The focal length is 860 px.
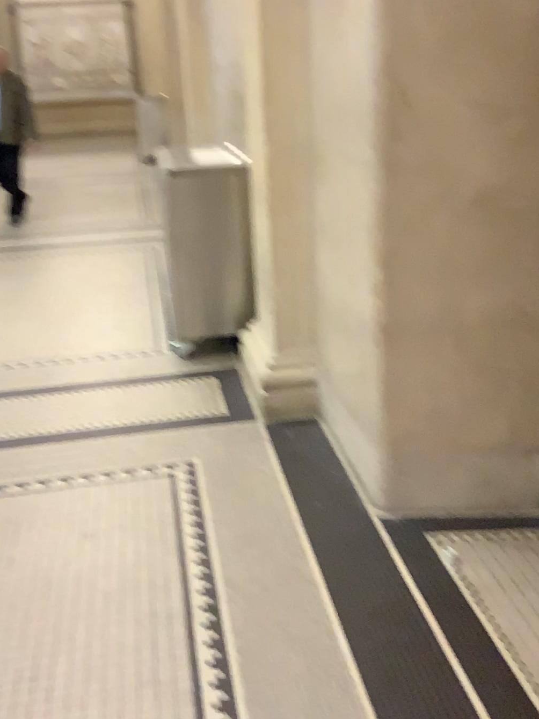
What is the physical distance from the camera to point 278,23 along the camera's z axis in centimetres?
348

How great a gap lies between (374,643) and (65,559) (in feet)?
3.48

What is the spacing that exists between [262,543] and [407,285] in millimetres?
963

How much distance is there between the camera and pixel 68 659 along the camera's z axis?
233 centimetres

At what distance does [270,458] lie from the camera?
3.44m

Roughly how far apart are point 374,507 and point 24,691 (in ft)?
4.26

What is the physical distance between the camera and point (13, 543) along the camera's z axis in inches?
115

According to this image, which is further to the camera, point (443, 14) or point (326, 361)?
point (326, 361)

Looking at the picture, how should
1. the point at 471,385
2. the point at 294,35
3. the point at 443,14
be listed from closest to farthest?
the point at 443,14 < the point at 471,385 < the point at 294,35

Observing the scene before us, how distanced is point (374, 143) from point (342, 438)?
1239 millimetres

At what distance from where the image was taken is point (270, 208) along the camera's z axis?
3819mm

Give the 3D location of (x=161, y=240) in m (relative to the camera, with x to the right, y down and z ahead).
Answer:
(-0.55, -0.61, 4.36)

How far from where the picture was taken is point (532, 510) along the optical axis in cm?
292

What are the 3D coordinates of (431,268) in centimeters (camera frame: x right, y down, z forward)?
(51, -28, 267)

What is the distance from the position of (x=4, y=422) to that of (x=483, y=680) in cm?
252

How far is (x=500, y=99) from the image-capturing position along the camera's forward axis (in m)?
2.49

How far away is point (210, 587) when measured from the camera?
261 centimetres

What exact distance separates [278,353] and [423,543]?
52.6 inches

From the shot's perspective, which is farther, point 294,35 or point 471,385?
point 294,35

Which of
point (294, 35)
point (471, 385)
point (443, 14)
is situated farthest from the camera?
point (294, 35)

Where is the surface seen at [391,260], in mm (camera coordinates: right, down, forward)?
(381, -308, 2665)

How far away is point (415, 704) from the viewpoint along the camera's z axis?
211 centimetres
